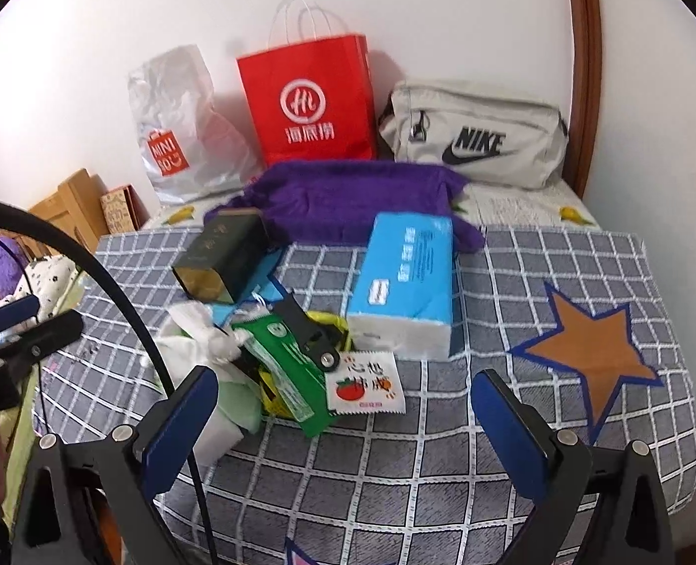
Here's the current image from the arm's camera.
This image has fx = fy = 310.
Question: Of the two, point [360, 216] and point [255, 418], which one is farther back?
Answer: point [360, 216]

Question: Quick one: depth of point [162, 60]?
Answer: 35.5 cm

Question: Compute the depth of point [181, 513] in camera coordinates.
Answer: 17.4 cm

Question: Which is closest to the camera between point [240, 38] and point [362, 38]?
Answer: point [362, 38]

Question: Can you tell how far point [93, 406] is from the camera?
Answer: 25.2 cm

